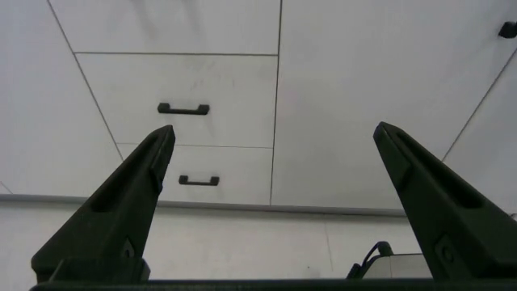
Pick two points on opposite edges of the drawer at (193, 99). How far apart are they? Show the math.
Real size ≈ 36.2 cm
Endpoints: (95, 96), (274, 102)
Size in pixels = √((274 - 95)² + (102 - 96)²) = 179 px
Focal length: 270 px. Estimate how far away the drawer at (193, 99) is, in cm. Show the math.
Distance from the camera = focal length · real size / size in pixels = 270 · 36.2 / 179 = 54.6 cm
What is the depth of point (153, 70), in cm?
48.7
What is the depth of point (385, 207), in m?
0.714
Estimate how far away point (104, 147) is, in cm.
62.8
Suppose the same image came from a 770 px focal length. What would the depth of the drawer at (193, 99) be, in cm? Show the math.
Distance from the camera = focal length · real size / size in pixels = 770 · 36.2 / 179 = 155.7 cm
